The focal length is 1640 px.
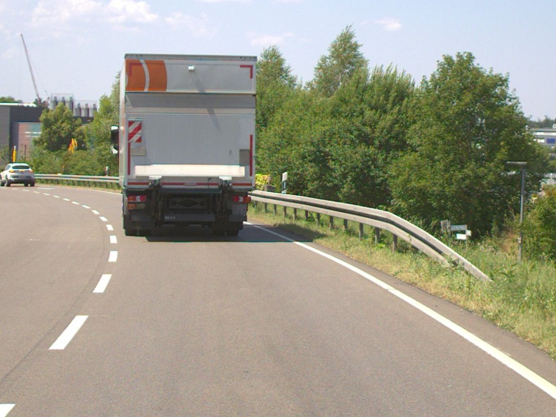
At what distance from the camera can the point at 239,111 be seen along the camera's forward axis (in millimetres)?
30978

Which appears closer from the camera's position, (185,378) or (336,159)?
(185,378)

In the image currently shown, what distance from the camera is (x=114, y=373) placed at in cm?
1227

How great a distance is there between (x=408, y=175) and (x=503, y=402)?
193ft

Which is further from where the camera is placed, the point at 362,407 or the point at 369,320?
the point at 369,320

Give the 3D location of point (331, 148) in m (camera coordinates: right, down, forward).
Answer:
(2.54, -2.85, 77.47)

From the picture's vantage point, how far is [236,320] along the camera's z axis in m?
16.6

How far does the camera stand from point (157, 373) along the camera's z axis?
12.2 meters

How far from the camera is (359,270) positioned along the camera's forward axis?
79.6 ft

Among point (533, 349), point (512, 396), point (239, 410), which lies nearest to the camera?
point (239, 410)

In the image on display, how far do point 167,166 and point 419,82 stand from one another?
47.2m

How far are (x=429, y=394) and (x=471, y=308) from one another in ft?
22.4

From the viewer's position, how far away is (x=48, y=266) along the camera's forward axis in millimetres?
24680

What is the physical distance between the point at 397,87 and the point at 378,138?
294 centimetres

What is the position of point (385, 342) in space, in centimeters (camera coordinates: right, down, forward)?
(95, 118, 1452)

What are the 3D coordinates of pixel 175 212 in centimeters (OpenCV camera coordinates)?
(-196, 8, 3125)

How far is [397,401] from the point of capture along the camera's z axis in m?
10.9

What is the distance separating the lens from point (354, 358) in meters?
13.2

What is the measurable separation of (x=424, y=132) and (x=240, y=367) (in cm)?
5822

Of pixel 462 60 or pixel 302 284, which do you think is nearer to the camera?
pixel 302 284

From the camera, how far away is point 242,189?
30999mm

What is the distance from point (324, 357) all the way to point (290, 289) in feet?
23.8

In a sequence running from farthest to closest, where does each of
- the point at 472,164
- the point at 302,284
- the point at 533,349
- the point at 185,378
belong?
1. the point at 472,164
2. the point at 302,284
3. the point at 533,349
4. the point at 185,378
